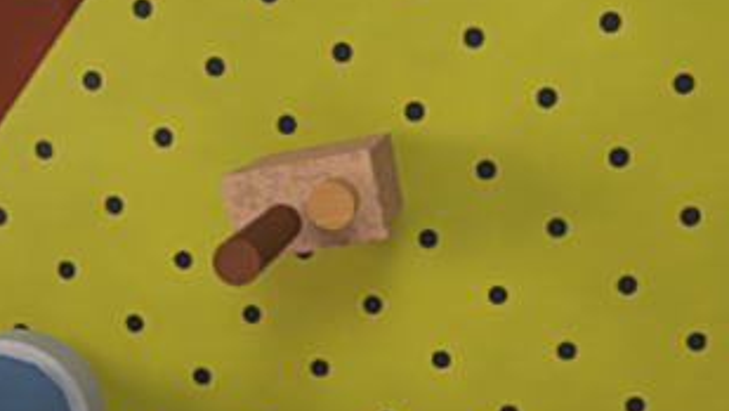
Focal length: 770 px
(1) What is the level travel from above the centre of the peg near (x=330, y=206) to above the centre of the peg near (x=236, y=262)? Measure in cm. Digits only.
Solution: 2.6
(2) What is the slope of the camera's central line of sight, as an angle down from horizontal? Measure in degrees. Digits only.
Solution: 76
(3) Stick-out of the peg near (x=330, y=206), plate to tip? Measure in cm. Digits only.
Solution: 1.5
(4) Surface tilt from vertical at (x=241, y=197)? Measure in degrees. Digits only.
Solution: 90
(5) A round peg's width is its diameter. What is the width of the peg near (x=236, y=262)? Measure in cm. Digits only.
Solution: 1.7
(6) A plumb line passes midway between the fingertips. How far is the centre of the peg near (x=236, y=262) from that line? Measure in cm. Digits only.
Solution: 6.4
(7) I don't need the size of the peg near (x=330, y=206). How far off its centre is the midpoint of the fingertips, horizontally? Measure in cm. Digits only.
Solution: 4.5
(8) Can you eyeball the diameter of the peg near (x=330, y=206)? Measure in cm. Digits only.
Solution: 1.9
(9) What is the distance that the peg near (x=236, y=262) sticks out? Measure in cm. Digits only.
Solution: 6.4
